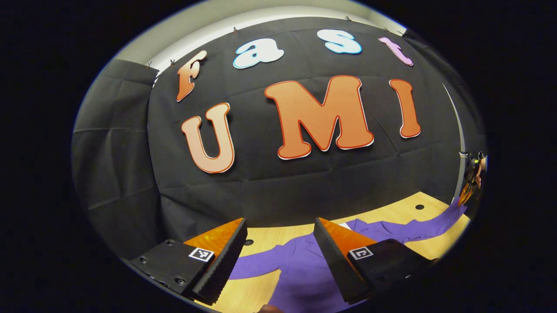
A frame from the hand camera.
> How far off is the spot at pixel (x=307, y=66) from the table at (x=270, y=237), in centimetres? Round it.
89 cm
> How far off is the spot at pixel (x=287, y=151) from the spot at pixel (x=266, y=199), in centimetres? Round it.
27 cm
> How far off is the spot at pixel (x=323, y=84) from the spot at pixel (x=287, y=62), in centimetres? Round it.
19 cm
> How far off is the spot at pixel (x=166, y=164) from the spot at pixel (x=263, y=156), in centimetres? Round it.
63 cm
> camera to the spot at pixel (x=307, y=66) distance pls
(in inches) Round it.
17 in
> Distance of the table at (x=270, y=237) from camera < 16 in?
no
